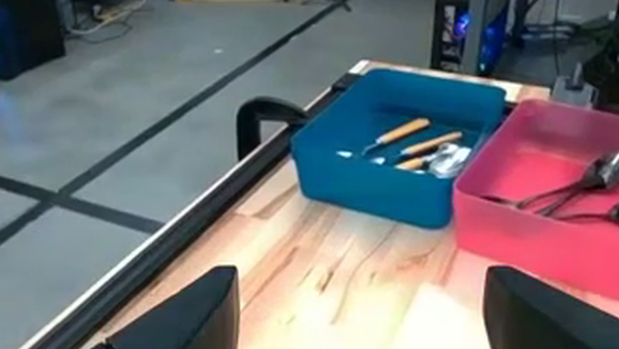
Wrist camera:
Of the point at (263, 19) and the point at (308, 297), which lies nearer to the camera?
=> The point at (308, 297) is closer to the camera.
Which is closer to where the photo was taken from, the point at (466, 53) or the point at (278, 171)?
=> That's the point at (278, 171).
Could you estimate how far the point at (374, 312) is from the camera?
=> The camera is 515 mm from the point at (374, 312).
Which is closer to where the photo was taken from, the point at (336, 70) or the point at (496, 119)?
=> That would be the point at (496, 119).
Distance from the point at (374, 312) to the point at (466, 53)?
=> About 1892 mm apart.
